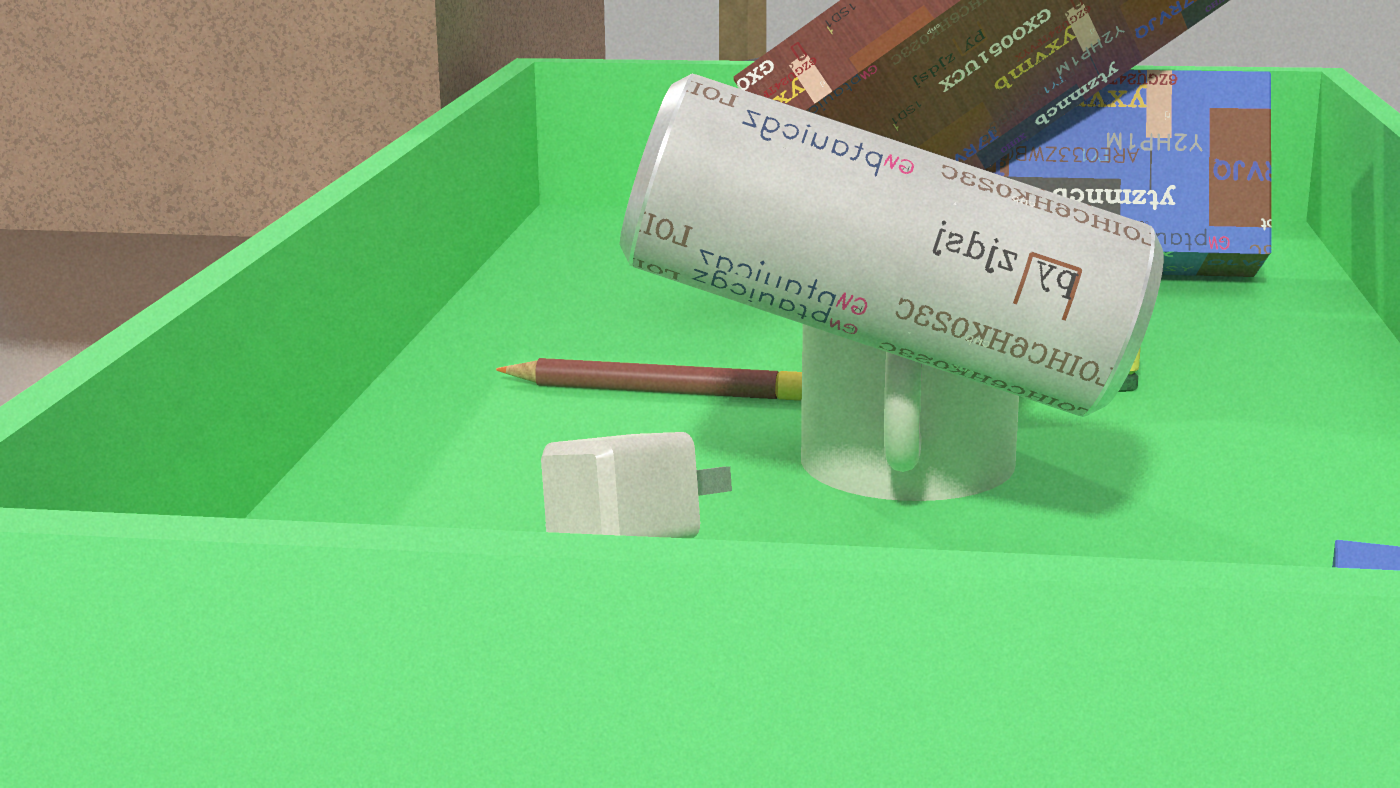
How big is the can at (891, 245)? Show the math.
Real size: about 13.3 cm
Endpoints: (640, 162), (1145, 330)
Apparent size = sqrt((1145 - 640)^2 + (330 - 162)^2) = 532 px
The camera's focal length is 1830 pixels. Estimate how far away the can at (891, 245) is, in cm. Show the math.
Distance from the camera = focal length * real size / apparent size = 1830 * 13.3 / 532 = 45.8 cm
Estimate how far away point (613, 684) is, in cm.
34.5
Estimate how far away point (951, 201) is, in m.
0.459
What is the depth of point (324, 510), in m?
0.549
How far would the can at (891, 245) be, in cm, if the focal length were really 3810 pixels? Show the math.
Distance from the camera = focal length * real size / apparent size = 3810 * 13.3 / 532 = 95.2 cm
